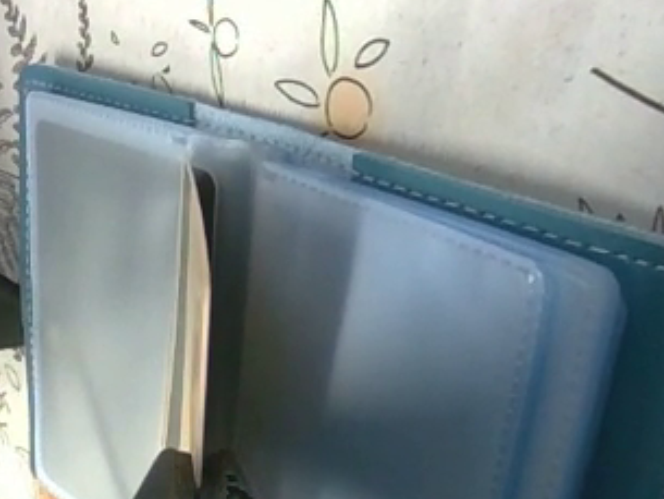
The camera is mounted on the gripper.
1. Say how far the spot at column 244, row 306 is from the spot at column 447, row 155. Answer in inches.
1.6 inches
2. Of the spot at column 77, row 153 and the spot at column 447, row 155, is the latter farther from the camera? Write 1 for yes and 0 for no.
0
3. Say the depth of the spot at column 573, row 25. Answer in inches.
4.7 inches
